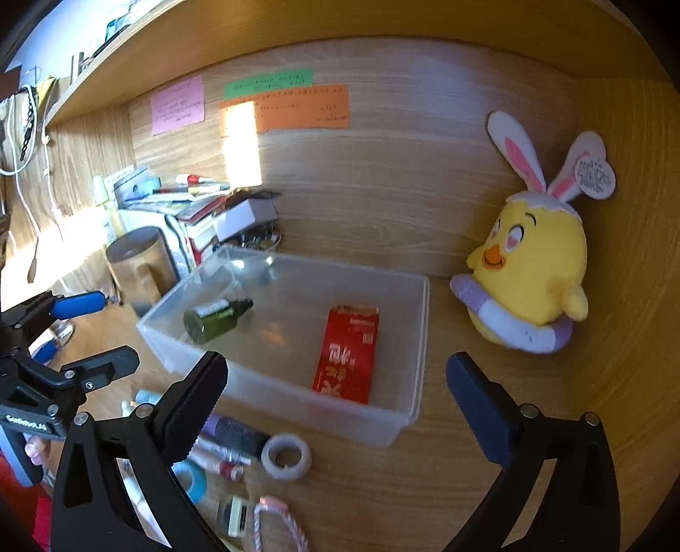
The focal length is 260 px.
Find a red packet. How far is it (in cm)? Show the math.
Location: (345, 363)
Endpoints: (322, 347), (373, 356)
Size in pixels = √((373 - 322)² + (356 - 347)²) = 52 px
Actual size ≈ 5.3 cm
Distance = focal length × actual size / size in pixels = 260 × 5.3 / 52 = 26.5 cm
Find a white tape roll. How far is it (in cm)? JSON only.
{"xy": [281, 441], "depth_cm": 17.7}
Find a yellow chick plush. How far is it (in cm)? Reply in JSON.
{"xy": [522, 296], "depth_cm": 20.3}
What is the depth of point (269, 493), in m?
0.154
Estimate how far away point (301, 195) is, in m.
0.377
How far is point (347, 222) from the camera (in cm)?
38.3
